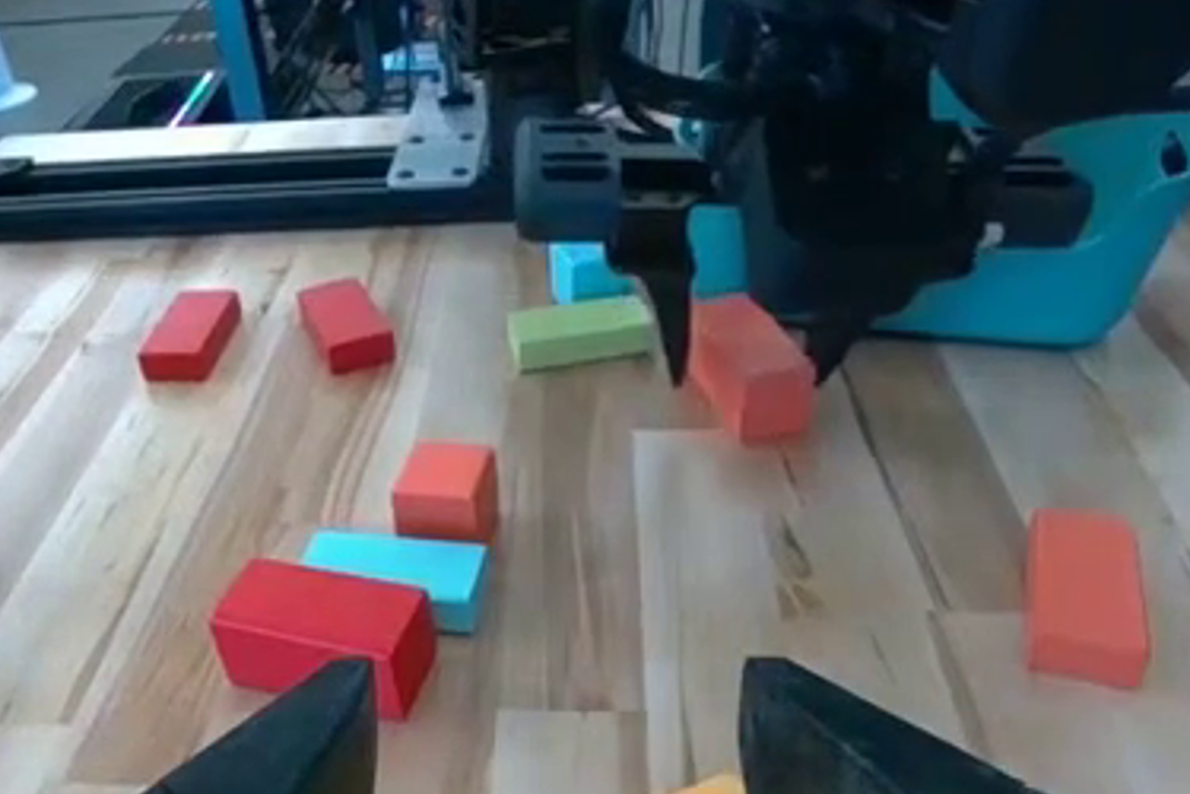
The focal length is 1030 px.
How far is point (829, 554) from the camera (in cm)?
34.7
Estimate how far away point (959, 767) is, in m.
0.079
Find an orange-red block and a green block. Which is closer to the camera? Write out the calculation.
Orange-red block: at (1086, 589), depth ≈ 30.4 cm
Green block: at (585, 331), depth ≈ 44.6 cm
Compare the depths: 30.4 < 44.6
Closer: orange-red block
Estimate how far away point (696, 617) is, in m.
0.330
